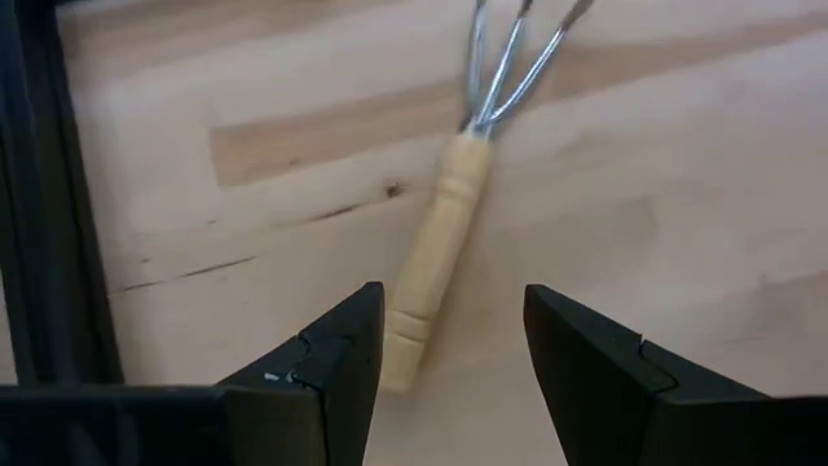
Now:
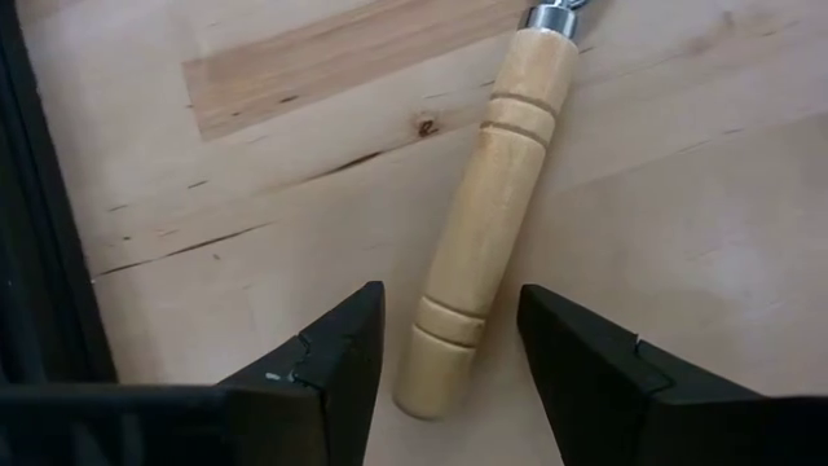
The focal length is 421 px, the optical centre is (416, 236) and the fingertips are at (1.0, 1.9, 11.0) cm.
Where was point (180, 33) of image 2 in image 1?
[208, 107]
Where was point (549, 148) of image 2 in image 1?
[476, 208]
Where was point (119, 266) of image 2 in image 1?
[136, 284]
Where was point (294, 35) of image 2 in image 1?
[299, 118]
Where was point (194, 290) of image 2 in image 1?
[200, 305]
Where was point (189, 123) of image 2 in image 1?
[209, 174]
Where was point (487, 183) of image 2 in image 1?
[435, 229]
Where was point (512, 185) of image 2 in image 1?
[452, 232]
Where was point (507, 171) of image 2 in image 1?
[449, 222]
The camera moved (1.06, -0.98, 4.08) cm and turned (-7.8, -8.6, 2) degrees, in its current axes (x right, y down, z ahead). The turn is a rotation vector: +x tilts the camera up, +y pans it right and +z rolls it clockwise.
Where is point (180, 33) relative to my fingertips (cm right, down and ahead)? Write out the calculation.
Same point in image 1: (208, 107)
Lens distortion: small
With the camera's turn undone = (208, 107) rotated by (7.8, 8.6, -2) degrees = (268, 58)
Disparity in x = 268 - 180 = 88 px
Pixels from centre = 268 - 416 = -148 px
Depth = (focal length · move right - pixels from centre · move ahead) / disparity = (421 · 1.06 - (-148) · 4.08) / 88 = (446.26 - (-603.84)) / 88 = 1050.1 / 88 = 11.9 cm
Right of the camera = (x - centre x) · depth / focal length = (180 - 416) · 11.9 / 421 = -6.7 cm
Down from the camera = (y - centre y) · depth / focal length = (33 - 236) · 11.9 / 421 = -5.7 cm
From the fingertips = (right, down, depth) - fingertips = (-6.7, -5.7, 11.9) - (1.0, 1.9, 11.0) = (-7.7, -7.6, 0.9) cm
Is that point where the fingertips would close? no
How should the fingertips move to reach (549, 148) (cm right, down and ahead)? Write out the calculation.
Same point in image 1: (476, 208)
Lens distortion: small
With the camera's turn undone = (476, 208) rotated by (7.8, 8.6, -2) degrees = (542, 144)
Disparity in x = 542 - 549 = -7 px, too small to triangulate
Depth ≈ 10.0 cm
Right of the camera = (x - centre x) · depth / focal length = (549 - 416) · 10.0 / 421 = 3.2 cm
Down from the camera = (y - centre y) · depth / focal length = (148 - 236) · 10.0 / 421 = -2.1 cm
From the fingertips = (right, down, depth) - fingertips = (3.2, -2.1, 10.0) - (1.0, 1.9, 11.0) = (2.2, -4.0, -1.0) cm
Is that point where the fingertips would close? no
